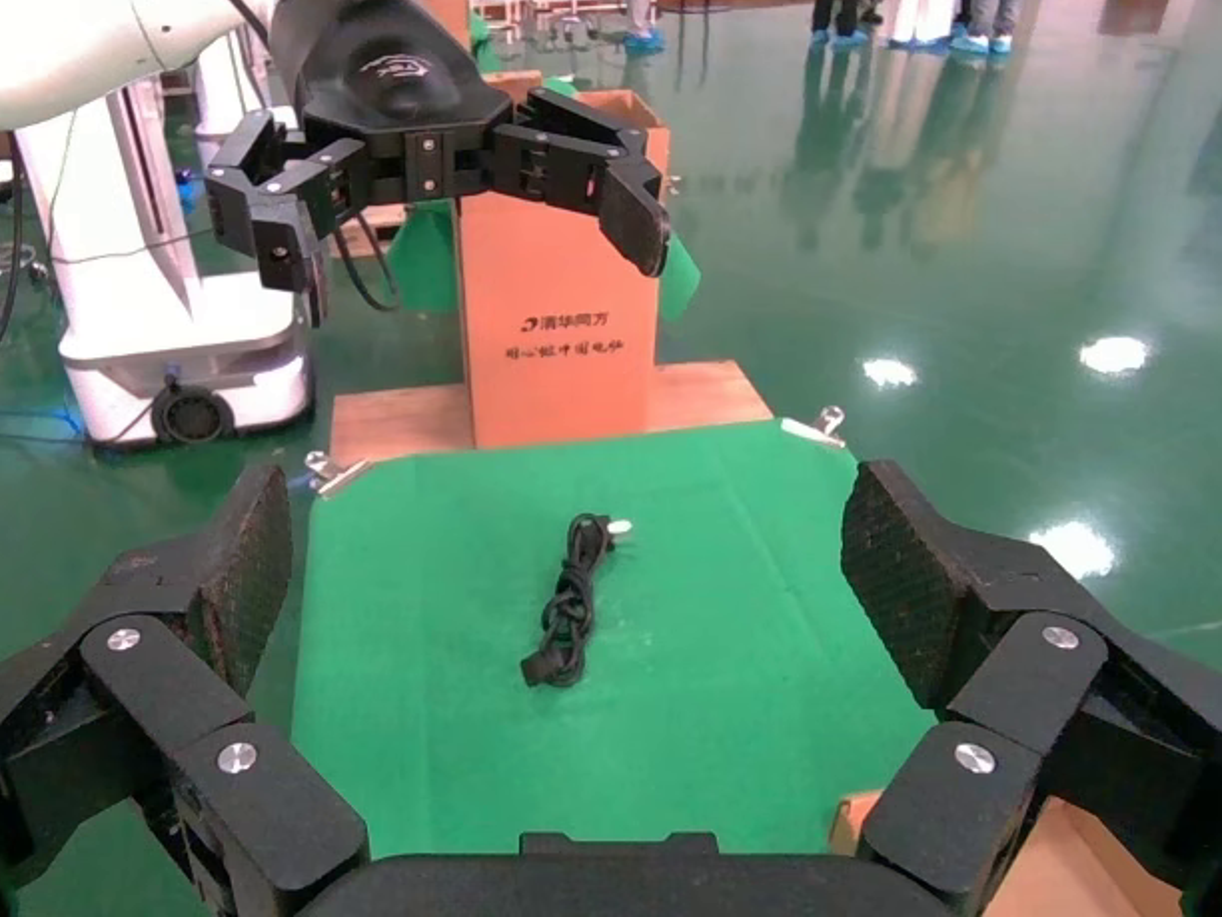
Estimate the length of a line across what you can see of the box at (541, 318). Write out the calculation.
Actual size ~ 38.4 cm
Edge pixels: (465, 321), (656, 314)
Size in the image = sqrt((656 - 465)**2 + (321 - 314)**2) = 191 px
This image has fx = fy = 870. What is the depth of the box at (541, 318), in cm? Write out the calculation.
Depth = focal length * actual size / size in the image = 870 * 38.4 / 191 = 174.9 cm
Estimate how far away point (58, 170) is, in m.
1.829
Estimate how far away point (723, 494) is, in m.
0.891
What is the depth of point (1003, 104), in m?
3.979
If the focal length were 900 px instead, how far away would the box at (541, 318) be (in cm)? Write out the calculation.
Depth = focal length * actual size / size in the image = 900 * 38.4 / 191 = 180.9 cm
